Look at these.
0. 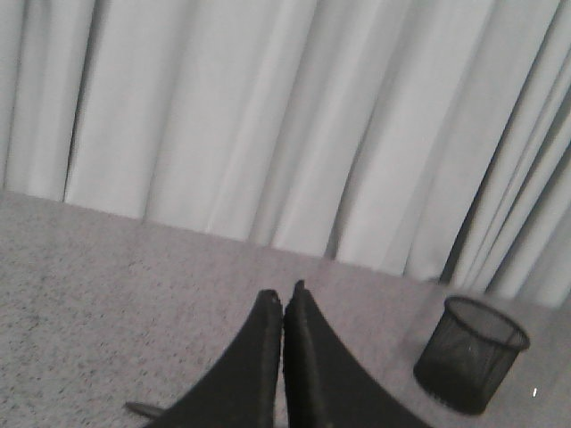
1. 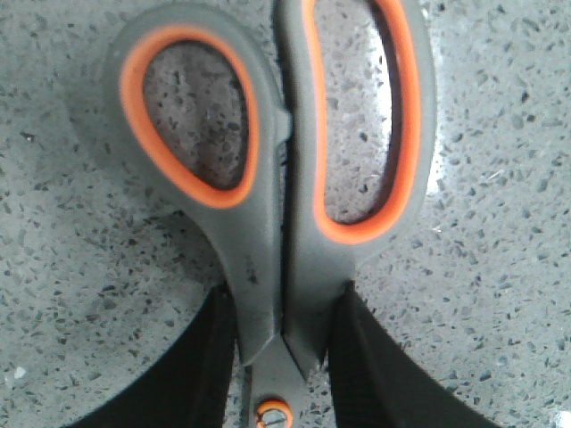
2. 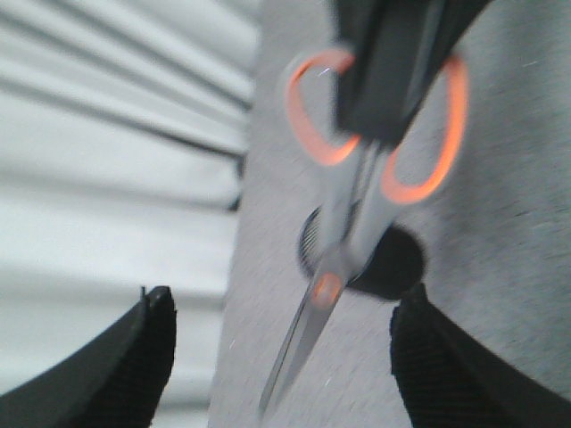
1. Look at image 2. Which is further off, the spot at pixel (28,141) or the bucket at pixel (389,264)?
spot at pixel (28,141)
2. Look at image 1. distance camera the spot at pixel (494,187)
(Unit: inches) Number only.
5
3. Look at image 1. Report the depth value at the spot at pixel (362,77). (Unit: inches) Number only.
4
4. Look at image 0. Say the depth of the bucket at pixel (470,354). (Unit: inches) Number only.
18
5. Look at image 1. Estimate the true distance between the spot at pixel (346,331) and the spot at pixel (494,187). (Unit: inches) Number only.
2
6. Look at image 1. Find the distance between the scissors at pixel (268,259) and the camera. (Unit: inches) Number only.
4
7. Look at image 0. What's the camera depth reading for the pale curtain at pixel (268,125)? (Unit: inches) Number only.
24
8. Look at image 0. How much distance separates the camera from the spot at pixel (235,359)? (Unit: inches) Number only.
3
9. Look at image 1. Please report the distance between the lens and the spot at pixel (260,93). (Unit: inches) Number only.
4
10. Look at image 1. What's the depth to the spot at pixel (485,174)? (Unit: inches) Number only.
5
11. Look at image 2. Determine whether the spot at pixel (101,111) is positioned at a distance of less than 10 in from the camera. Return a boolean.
false
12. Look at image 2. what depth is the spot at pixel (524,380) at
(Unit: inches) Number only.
3
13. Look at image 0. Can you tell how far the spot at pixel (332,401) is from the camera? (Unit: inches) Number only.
3
